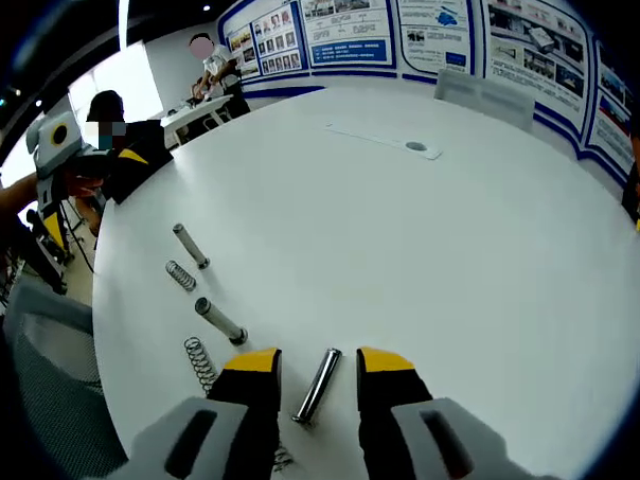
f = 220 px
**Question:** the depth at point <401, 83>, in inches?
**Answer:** Approximately 66.5 inches.

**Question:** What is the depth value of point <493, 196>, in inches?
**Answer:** Approximately 9.6 inches.

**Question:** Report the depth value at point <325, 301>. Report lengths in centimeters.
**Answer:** Approximately 18.0 centimeters.

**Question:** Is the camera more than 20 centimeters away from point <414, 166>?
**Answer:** Yes.

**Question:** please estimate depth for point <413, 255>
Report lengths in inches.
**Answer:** Approximately 7.8 inches.

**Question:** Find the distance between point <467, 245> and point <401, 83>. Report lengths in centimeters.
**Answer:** Approximately 224.1 centimeters.

